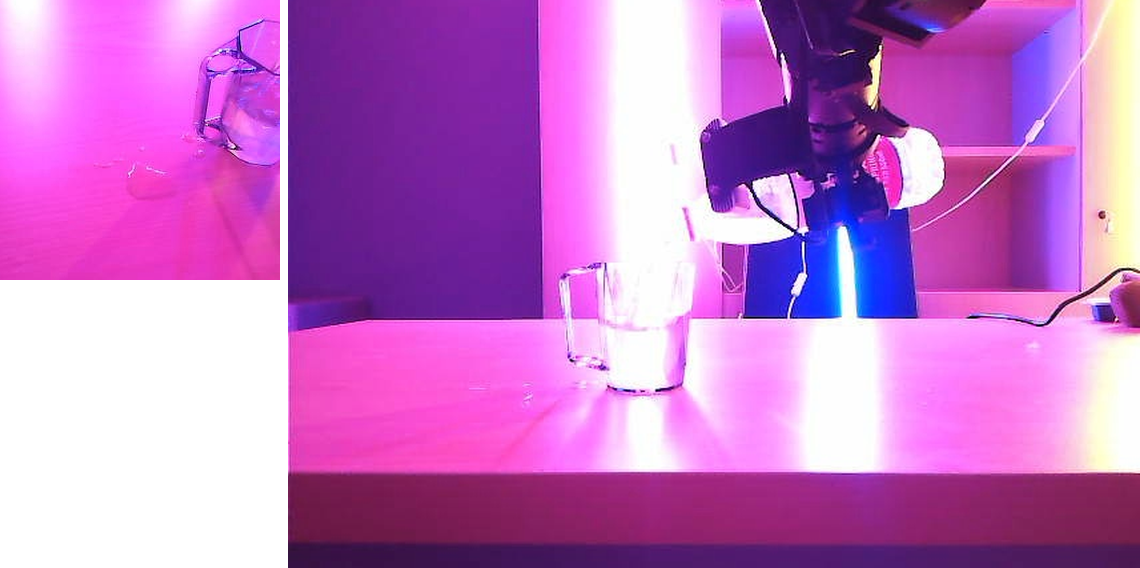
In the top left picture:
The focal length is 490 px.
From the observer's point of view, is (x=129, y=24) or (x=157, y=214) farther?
(x=129, y=24)

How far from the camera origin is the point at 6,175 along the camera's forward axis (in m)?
0.383

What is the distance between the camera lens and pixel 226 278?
1.096ft

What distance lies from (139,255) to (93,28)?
289mm

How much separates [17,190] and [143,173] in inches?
3.72

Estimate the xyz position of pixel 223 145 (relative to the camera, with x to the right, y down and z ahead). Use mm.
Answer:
(72, 4, 416)

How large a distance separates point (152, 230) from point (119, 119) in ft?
0.398

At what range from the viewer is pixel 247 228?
365mm

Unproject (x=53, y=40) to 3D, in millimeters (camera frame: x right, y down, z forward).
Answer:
(-89, -104, 518)

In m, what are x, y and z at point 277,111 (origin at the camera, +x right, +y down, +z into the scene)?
(0.104, -0.022, 0.363)

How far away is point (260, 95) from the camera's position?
0.357m

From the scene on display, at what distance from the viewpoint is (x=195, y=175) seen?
399 millimetres

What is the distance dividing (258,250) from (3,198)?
187 mm

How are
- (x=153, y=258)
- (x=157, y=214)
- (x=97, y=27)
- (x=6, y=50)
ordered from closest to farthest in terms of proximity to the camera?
(x=153, y=258)
(x=157, y=214)
(x=6, y=50)
(x=97, y=27)

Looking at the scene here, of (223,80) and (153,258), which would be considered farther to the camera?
(223,80)

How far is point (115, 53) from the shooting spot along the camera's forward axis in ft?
1.679

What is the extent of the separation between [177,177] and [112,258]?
9.0cm

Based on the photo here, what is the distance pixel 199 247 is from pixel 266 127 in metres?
0.107

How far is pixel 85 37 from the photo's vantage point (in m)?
0.528

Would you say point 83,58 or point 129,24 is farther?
point 129,24

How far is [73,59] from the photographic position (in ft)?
1.629

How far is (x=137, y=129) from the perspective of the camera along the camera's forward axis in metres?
0.432

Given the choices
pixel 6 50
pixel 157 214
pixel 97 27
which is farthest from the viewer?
pixel 97 27
